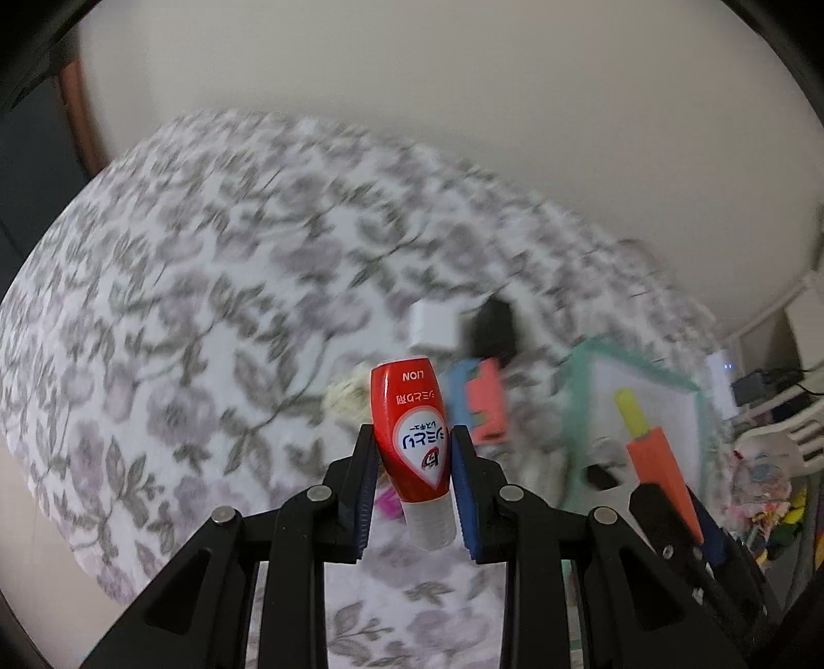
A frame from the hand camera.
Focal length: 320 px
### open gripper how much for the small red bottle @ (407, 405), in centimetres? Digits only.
2.3

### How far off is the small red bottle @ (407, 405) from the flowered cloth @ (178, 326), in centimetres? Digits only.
24.8

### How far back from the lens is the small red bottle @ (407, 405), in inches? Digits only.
4.1

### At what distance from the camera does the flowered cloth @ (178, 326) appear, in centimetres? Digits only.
23.1

